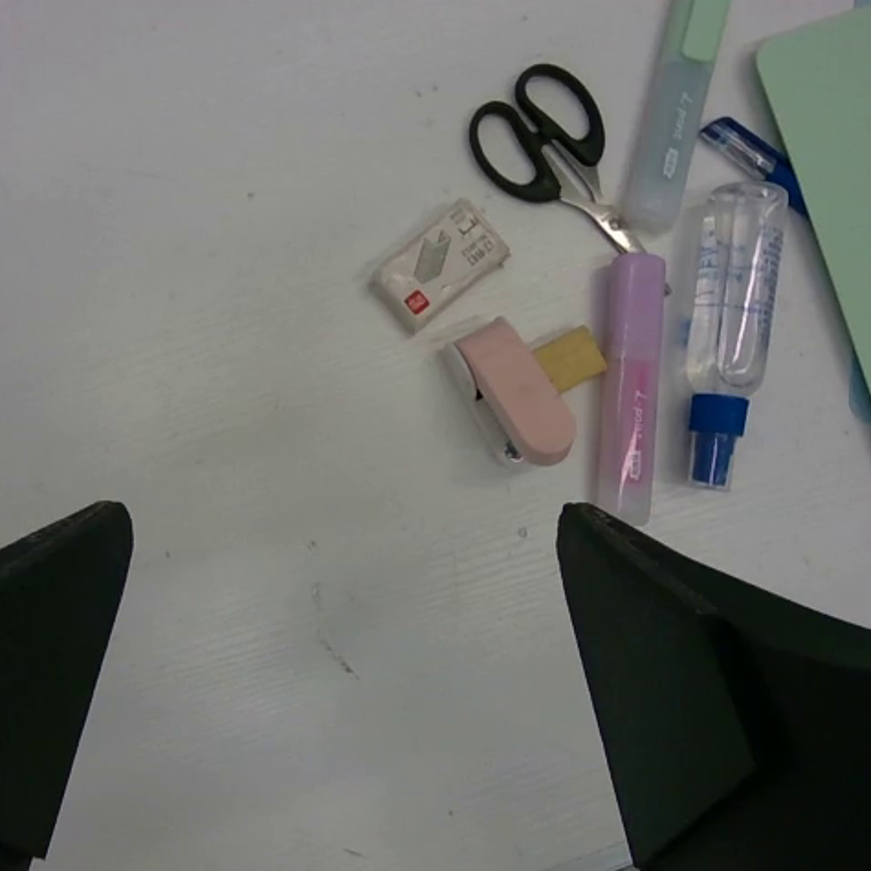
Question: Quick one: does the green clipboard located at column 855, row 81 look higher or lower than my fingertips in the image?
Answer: higher

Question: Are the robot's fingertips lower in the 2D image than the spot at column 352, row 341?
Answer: yes

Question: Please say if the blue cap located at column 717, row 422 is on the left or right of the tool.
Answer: right

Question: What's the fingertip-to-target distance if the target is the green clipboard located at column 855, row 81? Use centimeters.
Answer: 34.1

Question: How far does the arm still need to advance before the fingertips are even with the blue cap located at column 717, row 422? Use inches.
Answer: 4.4

